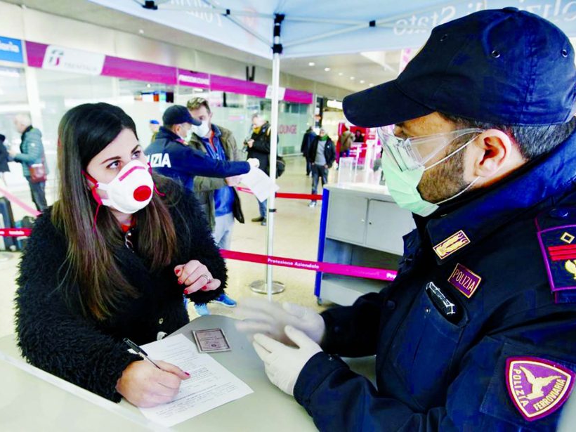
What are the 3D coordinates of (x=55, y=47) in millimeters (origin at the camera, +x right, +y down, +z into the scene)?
(-3963, -2884, 6214)

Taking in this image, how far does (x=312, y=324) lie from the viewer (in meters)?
1.08

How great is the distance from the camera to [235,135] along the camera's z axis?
1300 centimetres

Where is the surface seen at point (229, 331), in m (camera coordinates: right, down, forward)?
(-0.20, 0.39, 1.21)

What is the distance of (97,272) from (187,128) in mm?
1877

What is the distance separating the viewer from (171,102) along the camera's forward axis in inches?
380

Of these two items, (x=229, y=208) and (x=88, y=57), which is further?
(x=88, y=57)

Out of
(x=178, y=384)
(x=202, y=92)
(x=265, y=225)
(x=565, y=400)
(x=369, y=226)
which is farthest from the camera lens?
(x=202, y=92)

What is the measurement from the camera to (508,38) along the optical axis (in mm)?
665

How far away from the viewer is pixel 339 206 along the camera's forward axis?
313cm

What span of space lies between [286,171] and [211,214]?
30.9 feet

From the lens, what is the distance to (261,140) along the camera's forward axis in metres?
5.90

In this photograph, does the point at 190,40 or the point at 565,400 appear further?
the point at 190,40

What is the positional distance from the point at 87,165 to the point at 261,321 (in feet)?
2.65

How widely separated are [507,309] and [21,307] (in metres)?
1.25

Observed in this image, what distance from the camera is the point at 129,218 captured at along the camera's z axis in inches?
55.7

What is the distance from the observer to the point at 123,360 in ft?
3.07

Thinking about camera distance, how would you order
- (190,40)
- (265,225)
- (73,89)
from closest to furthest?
(265,225) → (73,89) → (190,40)

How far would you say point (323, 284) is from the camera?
3.25 metres

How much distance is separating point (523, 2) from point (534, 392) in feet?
7.85

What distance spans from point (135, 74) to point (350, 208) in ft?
23.7

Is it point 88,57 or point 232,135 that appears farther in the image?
point 88,57

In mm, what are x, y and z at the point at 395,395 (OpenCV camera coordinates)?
(241, 403, 789)
